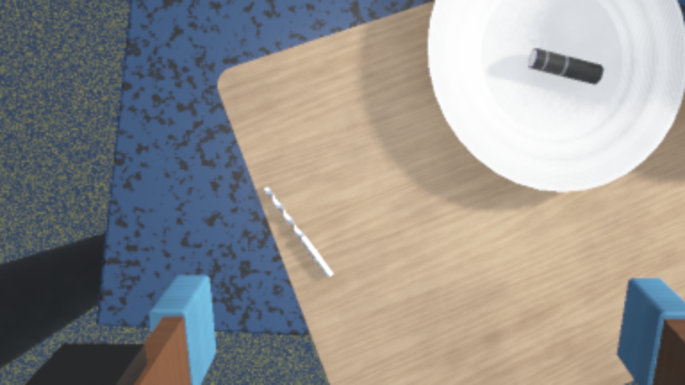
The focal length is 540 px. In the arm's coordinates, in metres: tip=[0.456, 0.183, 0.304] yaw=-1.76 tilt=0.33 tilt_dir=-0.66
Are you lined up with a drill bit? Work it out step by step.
Drill bit: pixel (300, 234)
Where the gripper would land: (339, 226)
Gap right in the image ≈ -0.026 m
Gap up in the image ≈ -0.005 m
Image right, in the arm's axes = (cos(yaw), sin(yaw)) = (cos(-1.76), sin(-1.76)) = (-0.188, -0.982)
Image up, in the arm's axes = (-sin(yaw), cos(yaw)) = (0.982, -0.188)
Move = gap right × image right + gap up × image up = -0.026 × (-0.188, -0.982) + (-0.005) × (0.982, -0.188) = (0.000, 0.026) m
Target = tip + move = (0.456, 0.183) + (0.000, 0.026) = (0.456, 0.209) m
Distance to move = √(0.000² + 0.026²) = 0.026 m
Lined up (within 0.02 m)? 0.026 ≥ 0.02, so no
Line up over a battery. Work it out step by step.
Battery: pixel (564, 66)
Where the gripper would land: (339, 226)
Gap right in the image ≈ 0.151 m
Gap up in the image ≈ 0.108 m
Image right, in the arm's axes = (cos(yaw), sin(yaw)) = (cos(-1.76), sin(-1.76)) = (-0.188, -0.982)
Image up, in the arm's axes = (-sin(yaw), cos(yaw)) = (0.982, -0.188)
Move = gap right × image right + gap up × image up = 0.151 × (-0.188, -0.982) + 0.108 × (0.982, -0.188) = (0.078, -0.169) m
Target = tip + move = (0.456, 0.183) + (0.078, -0.169) = (0.534, 0.014) m
Distance to move = √(0.078² + (-0.169)²) = 0.186 m
Already lined up (within 0.02 m)? 0.186 ≥ 0.02, so no
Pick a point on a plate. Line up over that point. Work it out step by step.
Plate: pixel (566, 13)
Where the gripper would land: (339, 226)
Gap right in the image ≈ 0.160 m
Gap up in the image ≈ 0.149 m
Image right, in the arm's axes = (cos(yaw), sin(yaw)) = (cos(-1.76), sin(-1.76)) = (-0.188, -0.982)
Image up, in the arm's axes = (-sin(yaw), cos(yaw)) = (0.982, -0.188)
Move = gap right × image right + gap up × image up = 0.160 × (-0.188, -0.982) + 0.149 × (0.982, -0.188) = (0.116, -0.185) m
Target = tip + move = (0.456, 0.183) + (0.116, -0.185) = (0.572, -0.002) m
Distance to move = √(0.116² + (-0.185)²) = 0.218 m
Already lined up (within 0.02 m)? 0.218 ≥ 0.02, so no
